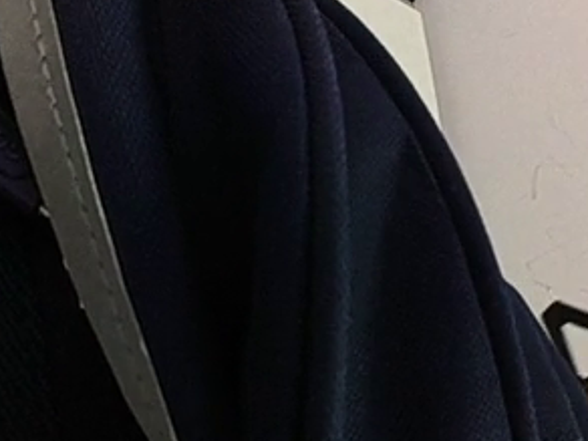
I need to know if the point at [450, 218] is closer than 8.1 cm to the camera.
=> No.
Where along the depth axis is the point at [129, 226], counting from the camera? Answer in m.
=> 0.097 m.
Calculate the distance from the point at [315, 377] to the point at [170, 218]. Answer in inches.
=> 1.3 in.
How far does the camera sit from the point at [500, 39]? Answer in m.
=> 0.891 m.
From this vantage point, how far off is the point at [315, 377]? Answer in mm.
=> 82 mm.
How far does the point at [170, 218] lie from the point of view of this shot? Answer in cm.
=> 9.9 cm.
